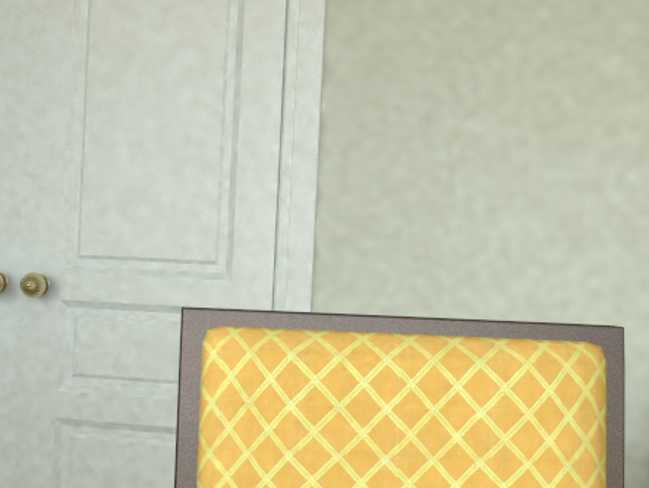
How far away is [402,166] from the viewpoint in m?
3.36

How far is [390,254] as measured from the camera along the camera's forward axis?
3.36 m

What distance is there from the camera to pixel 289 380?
1858 millimetres

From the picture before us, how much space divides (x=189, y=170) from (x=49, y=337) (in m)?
0.60

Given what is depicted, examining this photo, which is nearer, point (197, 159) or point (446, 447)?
point (446, 447)

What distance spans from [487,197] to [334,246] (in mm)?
405

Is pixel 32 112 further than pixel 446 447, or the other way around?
pixel 32 112

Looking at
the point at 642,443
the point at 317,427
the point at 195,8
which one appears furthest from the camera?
the point at 195,8

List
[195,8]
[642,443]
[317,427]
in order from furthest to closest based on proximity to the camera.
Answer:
[195,8] → [642,443] → [317,427]

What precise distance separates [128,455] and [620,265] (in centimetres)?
137

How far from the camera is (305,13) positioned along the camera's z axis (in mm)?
3386

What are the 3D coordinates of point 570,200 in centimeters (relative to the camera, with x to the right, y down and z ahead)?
(61, -11, 329)

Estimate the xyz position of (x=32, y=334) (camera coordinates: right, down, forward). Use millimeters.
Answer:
(-801, 250, 3516)

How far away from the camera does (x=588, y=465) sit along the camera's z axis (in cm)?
192

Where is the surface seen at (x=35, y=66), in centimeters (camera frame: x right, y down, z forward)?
(-79, -49, 353)

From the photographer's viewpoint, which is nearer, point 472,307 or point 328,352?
point 328,352

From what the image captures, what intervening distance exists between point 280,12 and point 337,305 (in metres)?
0.78

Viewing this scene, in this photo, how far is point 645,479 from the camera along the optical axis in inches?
128

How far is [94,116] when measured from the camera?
138 inches

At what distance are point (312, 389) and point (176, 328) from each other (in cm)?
164

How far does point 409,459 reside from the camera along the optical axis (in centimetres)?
187

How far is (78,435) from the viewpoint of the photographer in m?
3.50

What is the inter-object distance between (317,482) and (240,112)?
1.75 metres
